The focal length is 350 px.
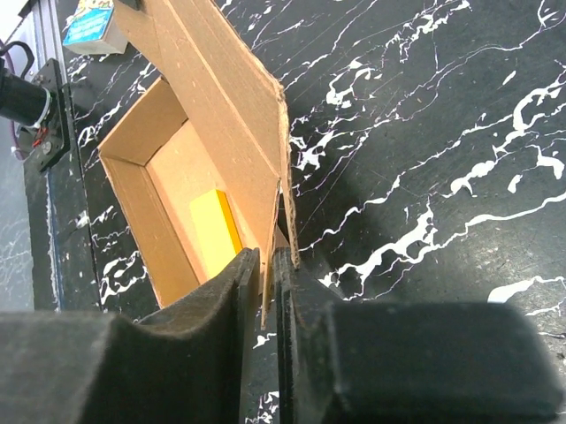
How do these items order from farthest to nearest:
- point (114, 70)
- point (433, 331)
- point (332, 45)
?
point (114, 70)
point (332, 45)
point (433, 331)

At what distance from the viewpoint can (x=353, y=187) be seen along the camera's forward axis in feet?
0.832

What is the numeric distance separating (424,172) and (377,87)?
0.078 metres

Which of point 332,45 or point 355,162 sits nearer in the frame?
point 355,162

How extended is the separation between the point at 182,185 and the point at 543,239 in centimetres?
27.7

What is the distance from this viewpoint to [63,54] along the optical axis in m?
0.555

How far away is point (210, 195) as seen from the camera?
0.287m

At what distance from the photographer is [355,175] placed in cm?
25.5

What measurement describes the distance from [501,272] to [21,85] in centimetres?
60.9

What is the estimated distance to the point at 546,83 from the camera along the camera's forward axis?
0.205 metres

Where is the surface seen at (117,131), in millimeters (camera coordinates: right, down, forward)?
(-148, -75, 306)

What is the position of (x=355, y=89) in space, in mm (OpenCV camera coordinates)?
(56, -98, 270)

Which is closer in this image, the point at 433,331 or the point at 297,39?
the point at 433,331

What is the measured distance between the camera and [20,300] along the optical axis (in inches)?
18.02

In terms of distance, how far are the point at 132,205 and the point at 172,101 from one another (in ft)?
0.324

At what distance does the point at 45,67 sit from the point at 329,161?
1.826 feet

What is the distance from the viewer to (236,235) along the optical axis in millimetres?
282

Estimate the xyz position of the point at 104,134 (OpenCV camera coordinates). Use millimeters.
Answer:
(-227, -102, 439)

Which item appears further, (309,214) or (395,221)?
(309,214)

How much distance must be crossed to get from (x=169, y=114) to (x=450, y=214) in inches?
9.82

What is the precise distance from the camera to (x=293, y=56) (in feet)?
1.012

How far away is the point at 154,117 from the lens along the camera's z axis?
0.314 m

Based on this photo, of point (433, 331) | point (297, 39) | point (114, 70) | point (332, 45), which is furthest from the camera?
point (114, 70)
